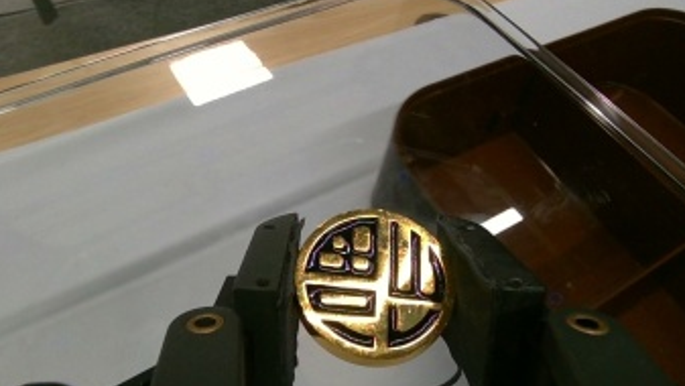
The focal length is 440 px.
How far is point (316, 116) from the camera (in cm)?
30.0
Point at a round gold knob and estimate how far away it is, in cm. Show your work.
Location: (372, 287)
Opposite edges: (359, 212), (389, 361)
Span in the image = sqrt((389 - 359)^2 + (361 - 212)^2) = 152 px
Physical span ≈ 3.2 cm
Depth = focal length * physical span / span in the image = 440 * 3.2 / 152 = 9.3 cm
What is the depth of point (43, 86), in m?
0.298
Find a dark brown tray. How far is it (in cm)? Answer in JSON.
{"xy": [679, 53], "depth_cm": 29.3}
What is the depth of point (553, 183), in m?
0.281
